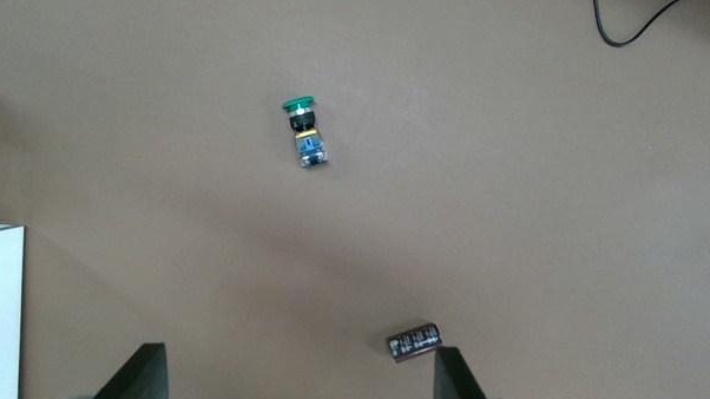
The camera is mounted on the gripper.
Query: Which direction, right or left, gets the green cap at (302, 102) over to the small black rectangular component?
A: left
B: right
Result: B
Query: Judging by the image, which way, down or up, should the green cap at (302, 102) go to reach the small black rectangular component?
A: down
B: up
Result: A
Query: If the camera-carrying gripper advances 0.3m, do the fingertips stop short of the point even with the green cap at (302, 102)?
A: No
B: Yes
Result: B
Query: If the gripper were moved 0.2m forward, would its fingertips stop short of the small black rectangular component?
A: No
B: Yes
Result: B
